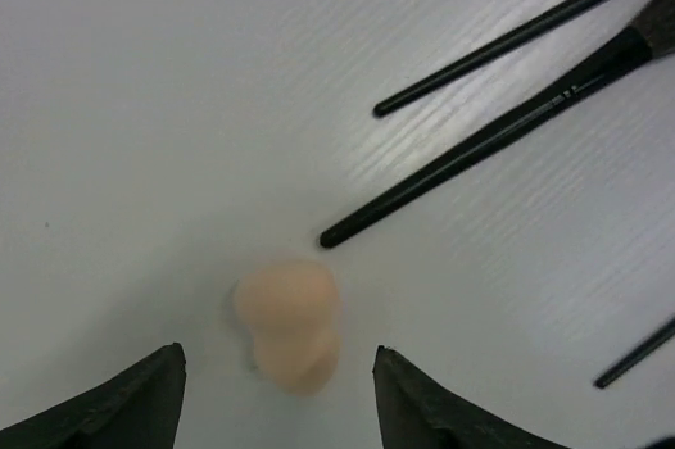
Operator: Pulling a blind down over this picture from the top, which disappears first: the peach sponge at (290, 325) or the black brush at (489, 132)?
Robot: the black brush
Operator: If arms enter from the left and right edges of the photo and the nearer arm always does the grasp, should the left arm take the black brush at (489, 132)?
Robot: no
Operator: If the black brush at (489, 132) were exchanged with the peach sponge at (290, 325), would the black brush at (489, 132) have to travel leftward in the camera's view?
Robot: yes
